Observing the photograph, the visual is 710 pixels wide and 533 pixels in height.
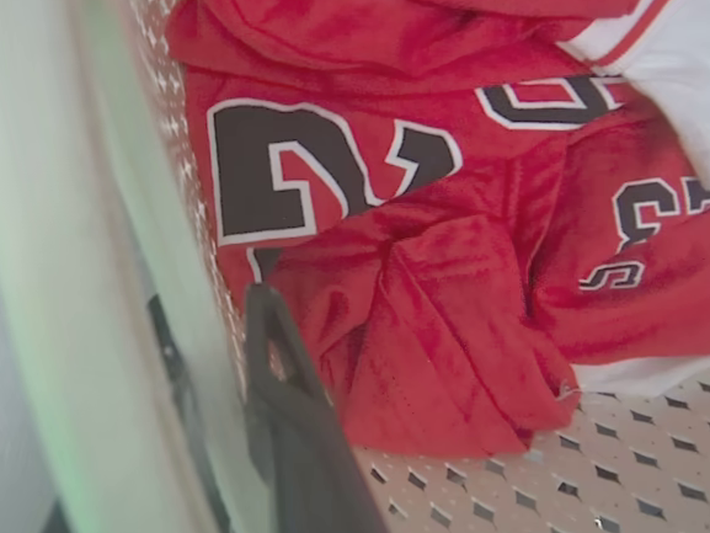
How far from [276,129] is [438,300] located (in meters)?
0.091

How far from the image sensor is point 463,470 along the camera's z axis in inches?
9.56

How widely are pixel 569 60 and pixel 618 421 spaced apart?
0.137m

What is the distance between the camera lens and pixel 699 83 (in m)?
0.225

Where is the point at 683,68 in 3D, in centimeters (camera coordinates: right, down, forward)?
(10.9, -6.7, 22.5)

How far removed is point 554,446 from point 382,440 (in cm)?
6.4

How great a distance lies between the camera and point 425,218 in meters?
0.242

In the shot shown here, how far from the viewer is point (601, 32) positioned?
0.218 meters

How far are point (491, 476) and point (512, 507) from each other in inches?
0.70

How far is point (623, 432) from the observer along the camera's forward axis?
250 mm

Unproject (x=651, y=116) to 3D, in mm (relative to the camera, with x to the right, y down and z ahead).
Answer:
(107, -55, 243)

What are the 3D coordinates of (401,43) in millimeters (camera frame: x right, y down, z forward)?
(15, -73, 205)

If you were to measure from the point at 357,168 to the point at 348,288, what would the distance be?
52 mm

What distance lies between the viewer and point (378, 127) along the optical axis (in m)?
0.215

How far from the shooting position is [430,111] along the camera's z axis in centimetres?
21.8

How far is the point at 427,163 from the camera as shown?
8.53 inches

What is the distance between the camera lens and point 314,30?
19.6 cm

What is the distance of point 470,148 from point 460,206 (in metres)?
0.029
